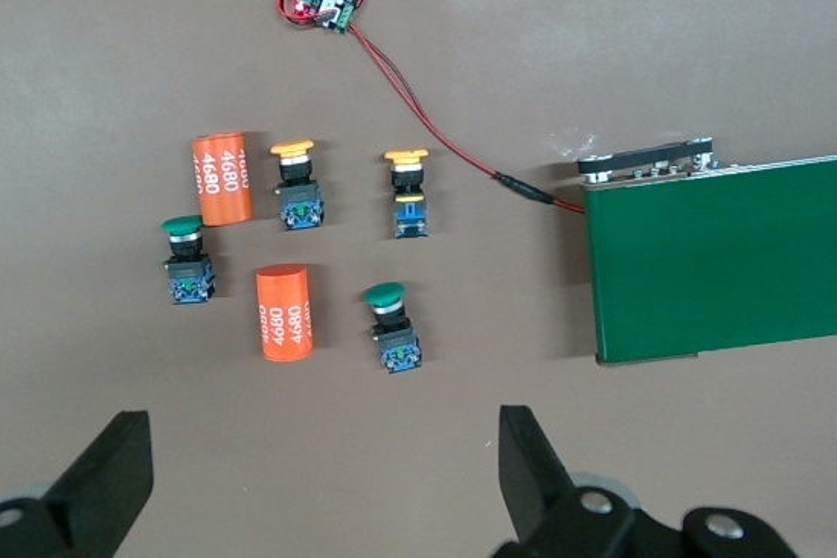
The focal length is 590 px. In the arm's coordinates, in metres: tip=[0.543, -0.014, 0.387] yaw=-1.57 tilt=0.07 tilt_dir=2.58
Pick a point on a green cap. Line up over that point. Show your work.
Green cap: at (383, 295)
Spot straight below the gripper: (371, 201)
Gap right in the image ≈ 0.010 m
Gap up in the image ≈ -0.082 m
Image right, in the arm's axes = (cos(yaw), sin(yaw)) = (cos(-1.57), sin(-1.57)) = (0.001, -1.000)
Image up, in the arm's axes = (-sin(yaw), cos(yaw)) = (1.000, 0.001)
Move = gap right · image right + gap up · image up = 0.010 · (0.001, -1.000) + (-0.082) · (1.000, 0.001) = (-0.082, -0.010) m
Goal = tip + move = (0.543, -0.014) + (-0.082, -0.010) = (0.461, -0.024) m
Length of the move = √((-0.082)² + (-0.010)²) = 0.083 m
Already lined up (within 0.02 m)? 0.083 ≥ 0.02, so no
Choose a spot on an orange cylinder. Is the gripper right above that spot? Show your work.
Orange cylinder: at (220, 153)
Spot straight below the gripper: (371, 201)
Gap right in the image ≈ -0.130 m
Gap up in the image ≈ 0.051 m
Image right, in the arm's axes = (cos(yaw), sin(yaw)) = (cos(-1.57), sin(-1.57)) = (0.001, -1.000)
Image up, in the arm's axes = (-sin(yaw), cos(yaw)) = (1.000, 0.001)
Move = gap right · image right + gap up · image up = -0.130 · (0.001, -1.000) + 0.051 · (1.000, 0.001) = (0.051, 0.130) m
Goal = tip + move = (0.543, -0.014) + (0.051, 0.130) = (0.594, 0.116) m
Length of the move = √(0.051² + 0.130²) = 0.140 m
Lined up (within 0.02 m)? 0.140 ≥ 0.02, so no
